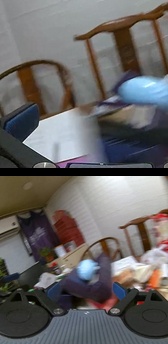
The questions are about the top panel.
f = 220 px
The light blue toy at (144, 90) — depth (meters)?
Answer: The depth is 0.304 m.
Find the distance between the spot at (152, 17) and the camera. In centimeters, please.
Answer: It's roughly 113.4 cm from the lens.
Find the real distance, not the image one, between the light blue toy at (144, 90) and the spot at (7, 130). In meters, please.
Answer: approx 0.233 m
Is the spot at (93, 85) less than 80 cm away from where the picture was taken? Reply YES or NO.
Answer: NO.
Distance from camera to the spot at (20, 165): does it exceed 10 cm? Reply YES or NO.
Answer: NO.
